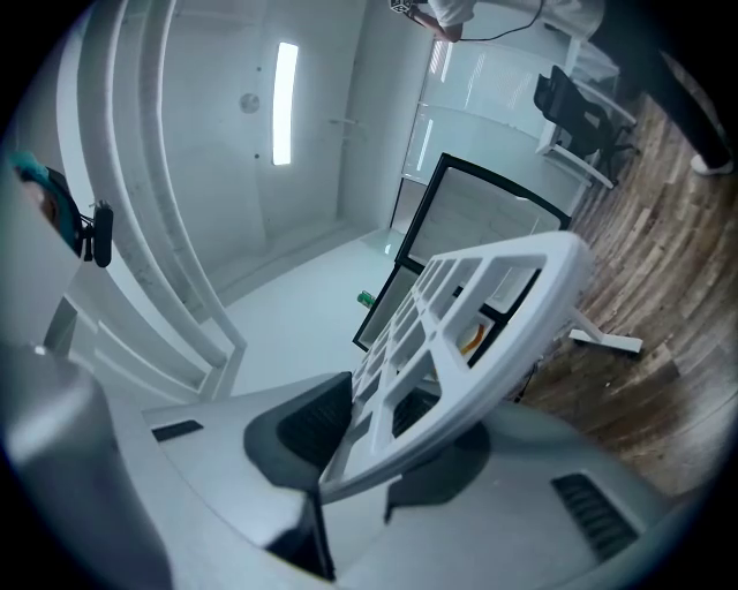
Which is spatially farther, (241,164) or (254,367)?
(241,164)

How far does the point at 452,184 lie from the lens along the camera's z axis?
47.0 cm

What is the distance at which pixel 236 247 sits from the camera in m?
1.973

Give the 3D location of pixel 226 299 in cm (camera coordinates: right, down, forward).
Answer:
(-160.8, 7.4, 166.9)

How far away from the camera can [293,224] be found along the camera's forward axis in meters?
2.563

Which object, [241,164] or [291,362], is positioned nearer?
[291,362]

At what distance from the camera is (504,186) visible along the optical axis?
396 millimetres

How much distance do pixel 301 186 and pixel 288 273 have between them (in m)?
1.412

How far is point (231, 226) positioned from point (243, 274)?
0.632 metres

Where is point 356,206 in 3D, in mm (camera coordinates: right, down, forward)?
(-203, -1523, 2915)

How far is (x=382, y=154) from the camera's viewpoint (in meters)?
2.179

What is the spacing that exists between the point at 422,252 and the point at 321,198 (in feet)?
8.922

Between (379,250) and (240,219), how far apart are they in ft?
6.218

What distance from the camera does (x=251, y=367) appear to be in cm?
112.3

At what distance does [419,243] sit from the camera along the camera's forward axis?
57.9 cm

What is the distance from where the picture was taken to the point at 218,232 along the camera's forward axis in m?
1.666

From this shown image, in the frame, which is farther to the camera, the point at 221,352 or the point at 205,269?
the point at 205,269

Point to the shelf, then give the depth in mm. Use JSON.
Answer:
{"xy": [484, 311], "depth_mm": 515}
